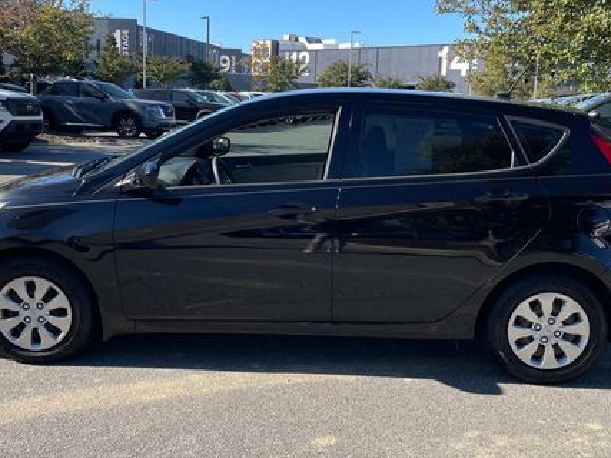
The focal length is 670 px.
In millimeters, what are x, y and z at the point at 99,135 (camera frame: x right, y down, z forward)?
(-6265, -2852, 20308)

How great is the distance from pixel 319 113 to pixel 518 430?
2023mm

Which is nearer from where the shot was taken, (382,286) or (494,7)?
(382,286)

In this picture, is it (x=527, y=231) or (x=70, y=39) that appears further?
(x=70, y=39)

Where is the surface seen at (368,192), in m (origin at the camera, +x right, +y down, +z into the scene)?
(0.35, -0.21, 3.77)

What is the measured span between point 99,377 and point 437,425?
1.91 meters

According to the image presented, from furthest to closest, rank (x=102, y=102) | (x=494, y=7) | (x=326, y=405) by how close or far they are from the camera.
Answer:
(x=102, y=102)
(x=494, y=7)
(x=326, y=405)

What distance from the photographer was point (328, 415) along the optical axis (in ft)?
11.5

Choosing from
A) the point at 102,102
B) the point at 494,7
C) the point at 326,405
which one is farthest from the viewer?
the point at 102,102

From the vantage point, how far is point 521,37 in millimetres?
11631

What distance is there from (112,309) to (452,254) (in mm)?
1974

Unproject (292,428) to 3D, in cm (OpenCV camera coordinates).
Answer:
(-6, 99, 336)

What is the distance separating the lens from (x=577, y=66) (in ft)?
36.3

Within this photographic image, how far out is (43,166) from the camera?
12.4 meters

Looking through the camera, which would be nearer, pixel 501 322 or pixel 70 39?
pixel 501 322

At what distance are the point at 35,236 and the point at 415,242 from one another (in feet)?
7.03

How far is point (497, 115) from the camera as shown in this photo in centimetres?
392

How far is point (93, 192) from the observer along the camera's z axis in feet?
12.5

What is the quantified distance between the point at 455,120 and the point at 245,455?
2173 millimetres

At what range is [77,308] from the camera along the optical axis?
387cm

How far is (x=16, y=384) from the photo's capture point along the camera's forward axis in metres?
3.75

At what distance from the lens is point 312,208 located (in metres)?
3.74

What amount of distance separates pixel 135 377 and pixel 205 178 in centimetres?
122
